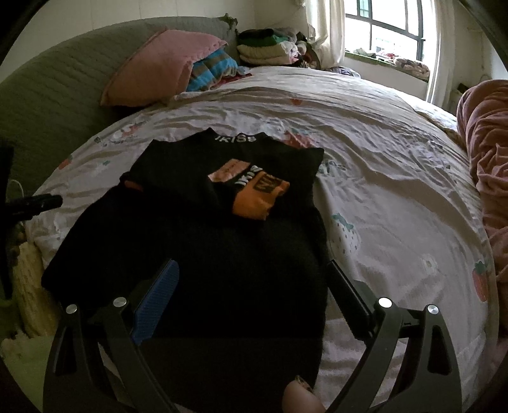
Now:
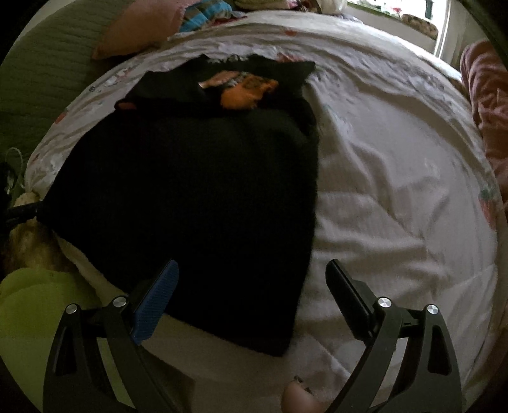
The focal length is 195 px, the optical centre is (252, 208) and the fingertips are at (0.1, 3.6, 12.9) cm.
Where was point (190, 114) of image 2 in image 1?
[201, 219]
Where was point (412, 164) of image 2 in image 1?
[412, 268]
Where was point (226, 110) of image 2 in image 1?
[238, 217]
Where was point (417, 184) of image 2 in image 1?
[414, 290]
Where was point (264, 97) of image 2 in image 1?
[276, 203]
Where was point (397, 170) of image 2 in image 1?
[398, 282]
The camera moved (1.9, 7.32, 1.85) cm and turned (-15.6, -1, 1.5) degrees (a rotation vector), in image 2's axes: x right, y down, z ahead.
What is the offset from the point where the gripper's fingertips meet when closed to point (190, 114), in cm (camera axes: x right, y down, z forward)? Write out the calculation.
Match in image 1: (201, 219)
Lens distortion: too large to triangulate
Depth ≈ 23.1 cm
Right of the camera ≈ -8.3 cm
Down from the camera ≈ -12.6 cm
From the fingertips = (right, down, depth) − fingertips = (-8.3, -12.6, 23.1) − (0.1, 3.6, 12.9) = (-8.4, -16.2, 10.2) cm
Would closing now pinch that exact spot? no
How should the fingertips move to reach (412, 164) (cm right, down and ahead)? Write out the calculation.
Match in image 1: (412, 268)
Lens distortion: too large to triangulate
Depth ≈ 16.6 cm
Right of the camera ≈ 18.6 cm
Down from the camera ≈ -5.1 cm
From the fingertips = (right, down, depth) − fingertips = (18.6, -5.1, 16.6) − (0.1, 3.6, 12.9) = (18.5, -8.7, 3.7) cm
Would closing now pinch that exact spot? no
